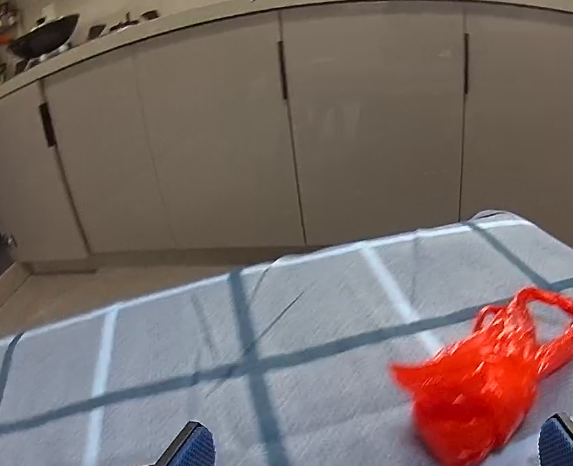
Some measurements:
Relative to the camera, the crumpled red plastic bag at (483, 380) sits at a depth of fifteen centimetres.
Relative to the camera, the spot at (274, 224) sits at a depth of one hundred twenty-one centimetres.
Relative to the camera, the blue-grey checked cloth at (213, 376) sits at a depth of twenty-four centimetres.
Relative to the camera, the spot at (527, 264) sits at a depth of twenty-nine centimetres.
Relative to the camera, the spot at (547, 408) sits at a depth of seventeen centimetres.
